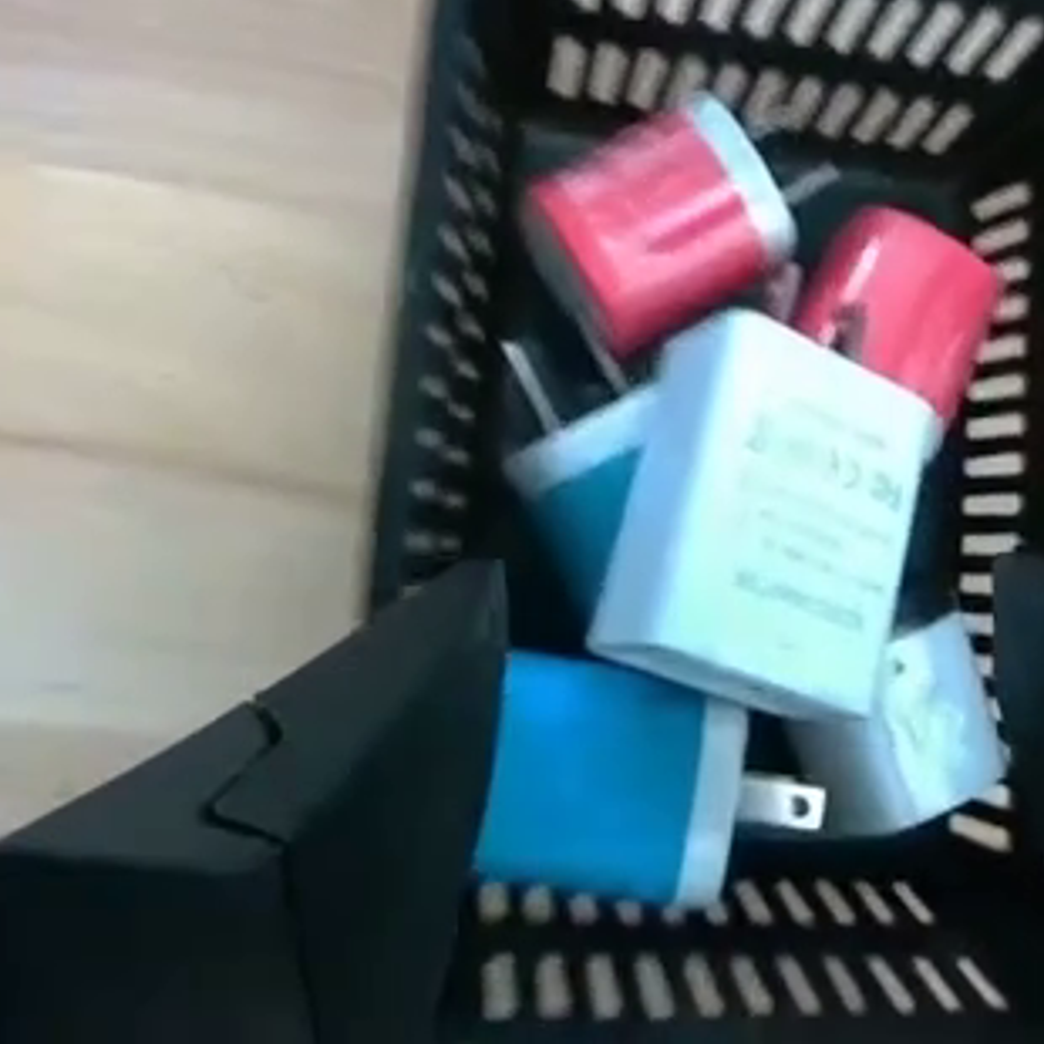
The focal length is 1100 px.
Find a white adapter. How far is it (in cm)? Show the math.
Pixel: (759, 543)
Endpoints: (723, 696), (817, 345)
Size in pixels = √((817 - 723)² + (696 - 345)²) = 363 px
Real size ≈ 5.0 cm
Depth = focal length · real size / size in pixels = 1100 · 5.0 / 363 = 15.2 cm
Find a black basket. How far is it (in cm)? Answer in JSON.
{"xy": [968, 72], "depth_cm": 17.9}
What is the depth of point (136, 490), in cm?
17.9
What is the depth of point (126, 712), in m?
0.175
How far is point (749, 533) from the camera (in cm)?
14.7
